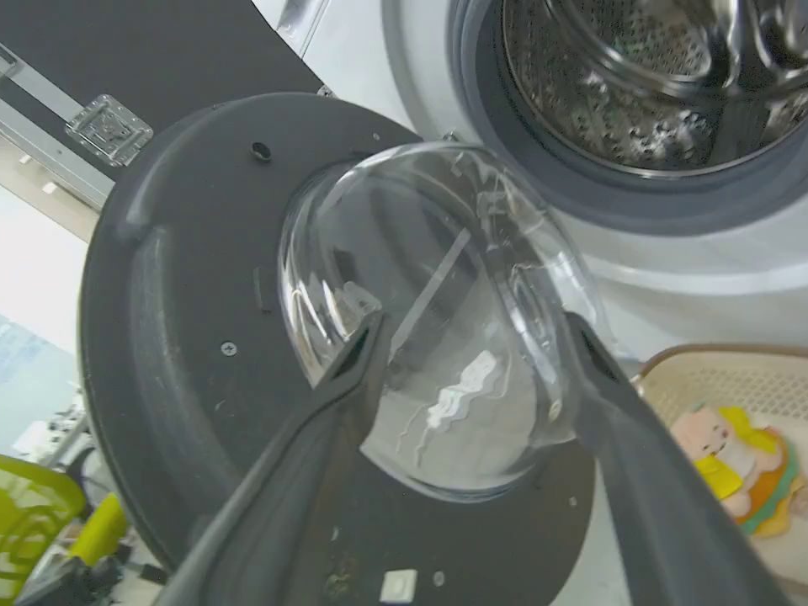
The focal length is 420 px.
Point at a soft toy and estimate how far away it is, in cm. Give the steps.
Location: (725, 472)
Edges: (702, 405), (787, 515)
Size in the image = sqrt((787 - 702)**2 + (515 - 405)**2) = 139 px
Real size ~ 16.2 cm
Distance from the camera = focal length * real size / size in the image = 420 * 16.2 / 139 = 48.9 cm
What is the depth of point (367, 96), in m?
0.489
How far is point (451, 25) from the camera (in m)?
0.370
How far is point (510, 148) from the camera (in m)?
0.480
